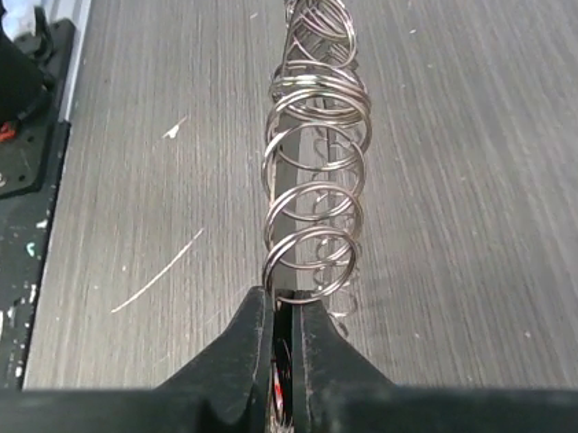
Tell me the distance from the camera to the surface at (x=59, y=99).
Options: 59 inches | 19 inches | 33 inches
19 inches
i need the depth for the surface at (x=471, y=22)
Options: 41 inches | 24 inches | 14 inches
14 inches
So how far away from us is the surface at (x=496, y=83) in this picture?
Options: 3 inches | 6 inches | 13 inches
13 inches
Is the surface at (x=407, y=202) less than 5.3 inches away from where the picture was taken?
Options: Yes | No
No
